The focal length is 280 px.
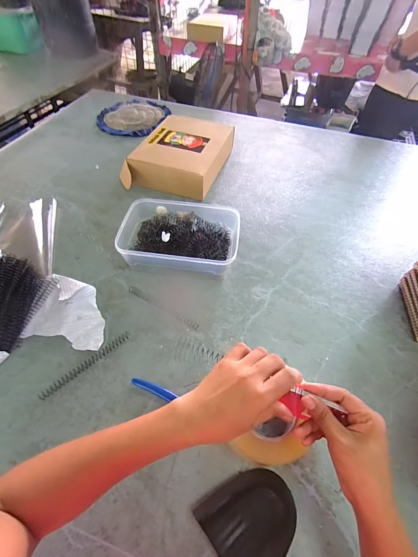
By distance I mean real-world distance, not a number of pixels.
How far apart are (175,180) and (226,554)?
2.186 ft

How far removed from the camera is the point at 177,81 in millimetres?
1609

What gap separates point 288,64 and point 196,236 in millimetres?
1666

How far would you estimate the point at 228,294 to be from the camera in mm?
544

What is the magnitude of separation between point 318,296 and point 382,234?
0.883 feet

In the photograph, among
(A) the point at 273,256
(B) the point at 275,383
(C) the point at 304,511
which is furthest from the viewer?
(A) the point at 273,256

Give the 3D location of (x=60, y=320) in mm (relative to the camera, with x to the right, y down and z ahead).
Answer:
(-264, 75, 496)

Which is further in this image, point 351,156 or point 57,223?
point 351,156

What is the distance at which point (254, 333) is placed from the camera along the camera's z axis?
49.6 cm

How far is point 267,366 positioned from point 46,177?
2.584 ft

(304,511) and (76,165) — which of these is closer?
(304,511)

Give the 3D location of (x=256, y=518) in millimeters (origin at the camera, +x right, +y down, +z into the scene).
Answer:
(57, 288, 336)

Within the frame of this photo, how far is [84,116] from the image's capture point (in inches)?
40.24

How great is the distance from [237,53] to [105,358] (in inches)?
75.75

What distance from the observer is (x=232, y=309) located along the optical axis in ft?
1.721

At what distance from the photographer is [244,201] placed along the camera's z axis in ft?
2.386

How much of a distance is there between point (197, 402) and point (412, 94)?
1727mm

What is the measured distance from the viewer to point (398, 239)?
0.646 metres

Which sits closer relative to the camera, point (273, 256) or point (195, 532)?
point (195, 532)

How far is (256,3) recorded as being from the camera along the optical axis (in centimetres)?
142.1

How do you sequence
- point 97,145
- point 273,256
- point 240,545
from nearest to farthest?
point 240,545
point 273,256
point 97,145

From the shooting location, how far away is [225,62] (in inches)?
69.16

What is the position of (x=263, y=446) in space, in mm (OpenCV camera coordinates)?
(69, 213, 355)
